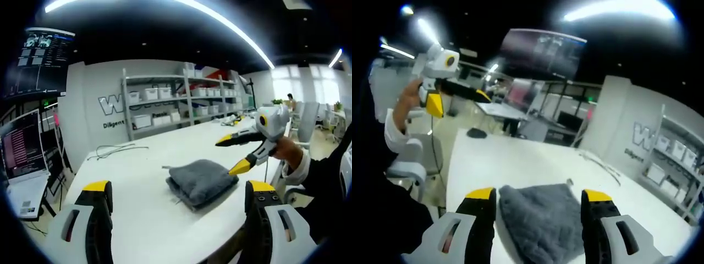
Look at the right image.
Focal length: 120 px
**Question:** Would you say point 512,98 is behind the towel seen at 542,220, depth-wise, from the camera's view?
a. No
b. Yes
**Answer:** b

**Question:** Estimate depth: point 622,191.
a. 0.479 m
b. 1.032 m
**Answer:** a

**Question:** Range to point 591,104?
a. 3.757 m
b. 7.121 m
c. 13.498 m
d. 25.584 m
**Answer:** a

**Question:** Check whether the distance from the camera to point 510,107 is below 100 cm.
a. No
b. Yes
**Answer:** b

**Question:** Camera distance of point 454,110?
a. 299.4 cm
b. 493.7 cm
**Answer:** a

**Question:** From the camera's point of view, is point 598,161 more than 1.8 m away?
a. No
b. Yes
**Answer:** a

